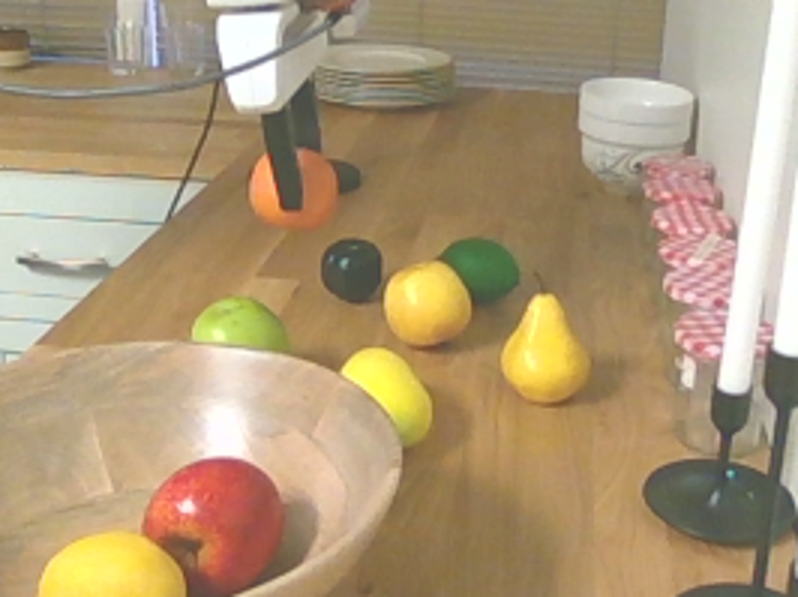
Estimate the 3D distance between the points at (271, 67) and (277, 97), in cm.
2.5
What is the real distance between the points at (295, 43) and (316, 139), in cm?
11.0
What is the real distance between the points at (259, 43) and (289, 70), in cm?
5.7
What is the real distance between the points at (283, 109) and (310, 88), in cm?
8.9
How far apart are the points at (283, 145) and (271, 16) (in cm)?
12.1
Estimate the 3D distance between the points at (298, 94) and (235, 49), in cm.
14.5
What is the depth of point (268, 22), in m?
0.871
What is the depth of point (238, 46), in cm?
87.4
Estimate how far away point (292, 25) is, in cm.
95.0
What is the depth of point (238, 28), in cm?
87.3
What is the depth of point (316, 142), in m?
1.031
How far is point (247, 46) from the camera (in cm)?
87.3
